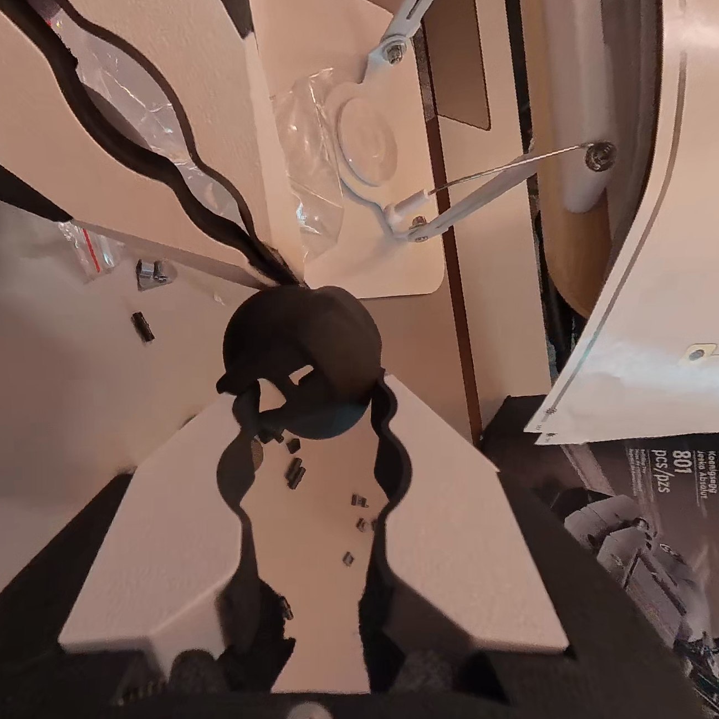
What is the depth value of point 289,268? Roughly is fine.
The depth is 140 millimetres.

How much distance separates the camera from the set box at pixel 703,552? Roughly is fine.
Its depth is about 325 millimetres.

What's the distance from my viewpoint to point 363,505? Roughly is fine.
327 millimetres.

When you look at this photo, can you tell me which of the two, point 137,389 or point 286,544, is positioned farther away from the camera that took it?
Point 286,544 is farther.

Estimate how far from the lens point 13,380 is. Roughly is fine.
Estimated at 192 millimetres.

